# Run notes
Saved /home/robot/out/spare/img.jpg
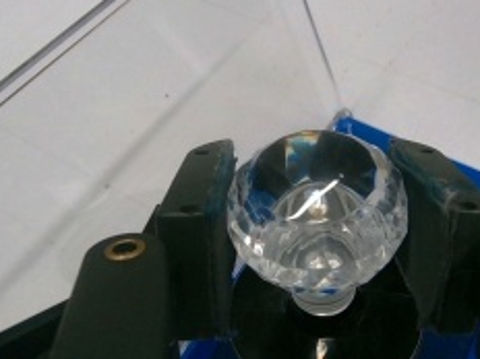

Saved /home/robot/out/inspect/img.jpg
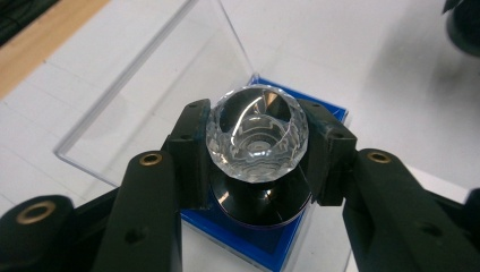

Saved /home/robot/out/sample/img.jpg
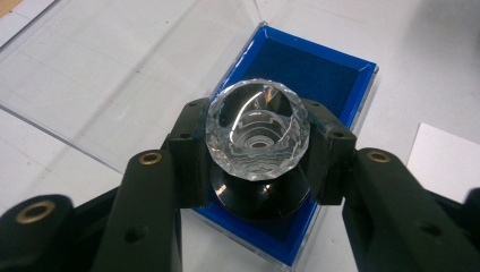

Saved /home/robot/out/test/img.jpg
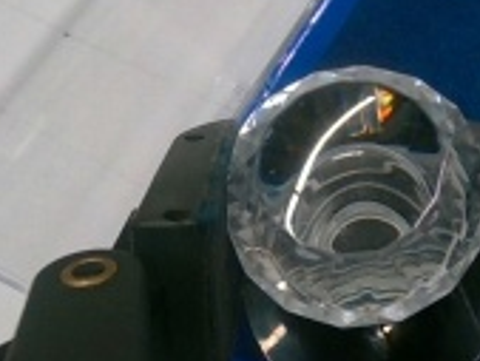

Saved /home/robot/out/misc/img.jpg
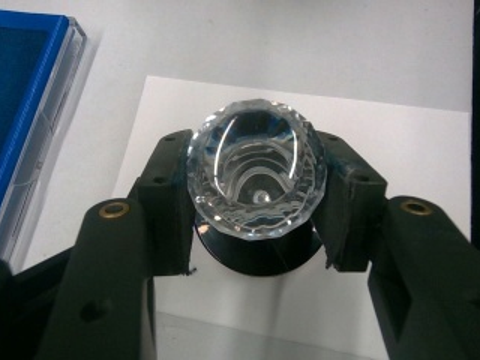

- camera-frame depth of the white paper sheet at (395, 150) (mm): 139
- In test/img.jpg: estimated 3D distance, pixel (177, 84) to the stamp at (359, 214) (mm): 95
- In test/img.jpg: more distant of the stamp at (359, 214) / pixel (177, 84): pixel (177, 84)
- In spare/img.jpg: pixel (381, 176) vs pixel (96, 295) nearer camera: pixel (96, 295)
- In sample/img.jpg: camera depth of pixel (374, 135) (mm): 154
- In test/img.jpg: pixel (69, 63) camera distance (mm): 191
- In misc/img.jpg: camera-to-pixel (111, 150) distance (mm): 148
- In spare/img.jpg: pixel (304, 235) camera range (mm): 91
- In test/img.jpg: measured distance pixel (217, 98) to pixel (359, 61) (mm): 43
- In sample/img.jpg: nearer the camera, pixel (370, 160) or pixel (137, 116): pixel (370, 160)
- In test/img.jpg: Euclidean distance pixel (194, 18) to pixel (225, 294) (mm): 119
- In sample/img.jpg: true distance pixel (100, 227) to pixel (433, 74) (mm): 213
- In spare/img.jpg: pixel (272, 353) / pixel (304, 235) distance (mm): 43
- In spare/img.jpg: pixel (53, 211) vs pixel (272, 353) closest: pixel (272, 353)
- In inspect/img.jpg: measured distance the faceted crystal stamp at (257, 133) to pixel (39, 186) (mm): 206
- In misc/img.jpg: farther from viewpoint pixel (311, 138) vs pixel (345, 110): pixel (345, 110)
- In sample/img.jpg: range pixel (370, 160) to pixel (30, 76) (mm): 242
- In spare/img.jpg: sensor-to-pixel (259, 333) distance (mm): 117
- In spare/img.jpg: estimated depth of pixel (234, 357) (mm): 128
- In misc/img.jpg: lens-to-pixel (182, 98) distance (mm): 153
